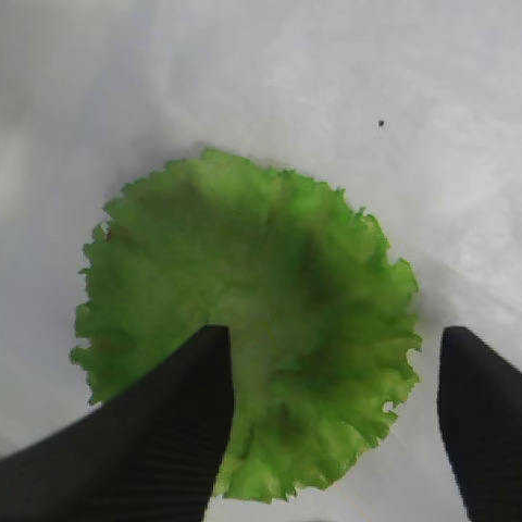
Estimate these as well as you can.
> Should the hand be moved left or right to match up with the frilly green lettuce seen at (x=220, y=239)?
Left.
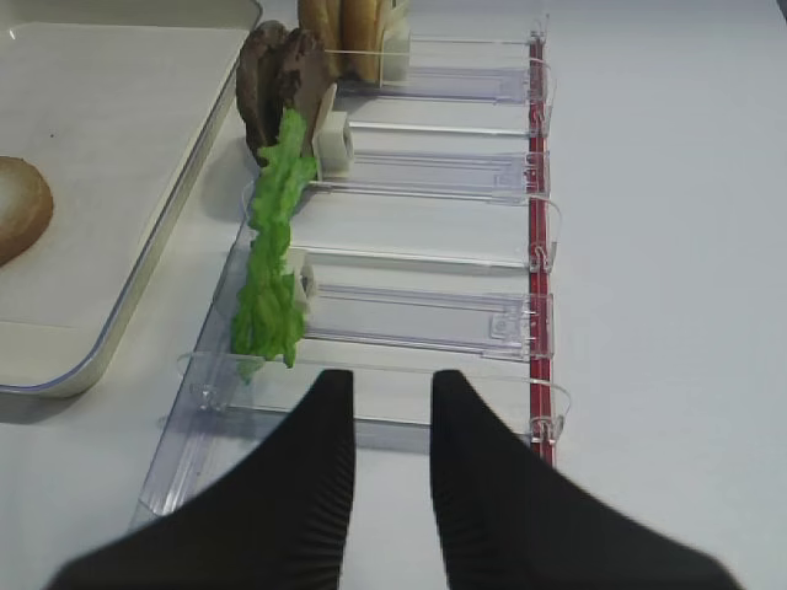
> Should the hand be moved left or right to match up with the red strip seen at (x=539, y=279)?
Right.
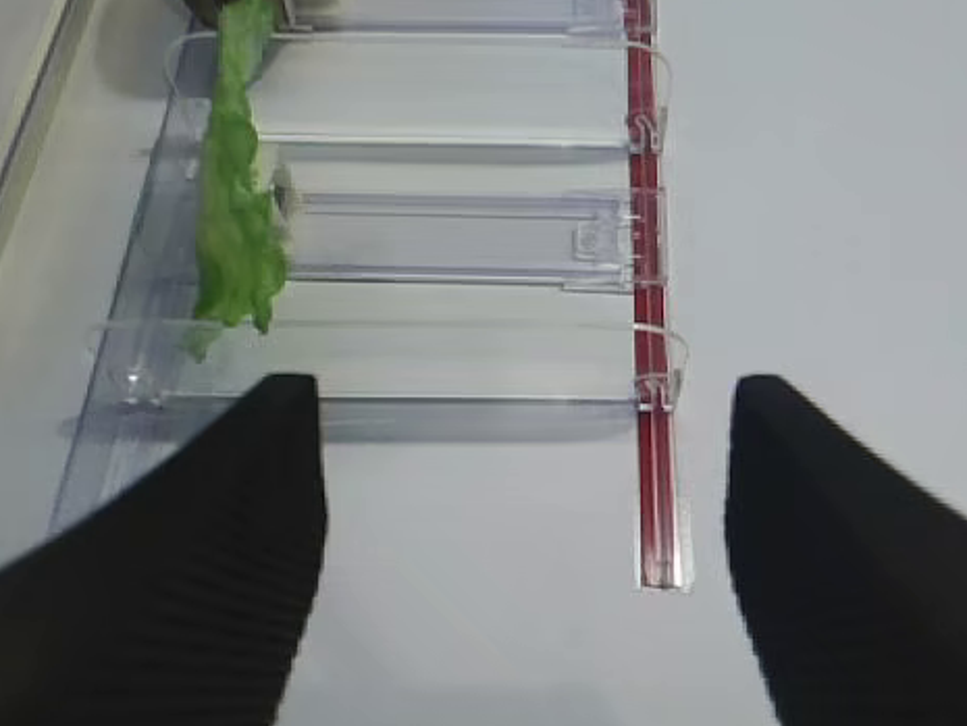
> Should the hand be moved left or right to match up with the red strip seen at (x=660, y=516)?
Right.
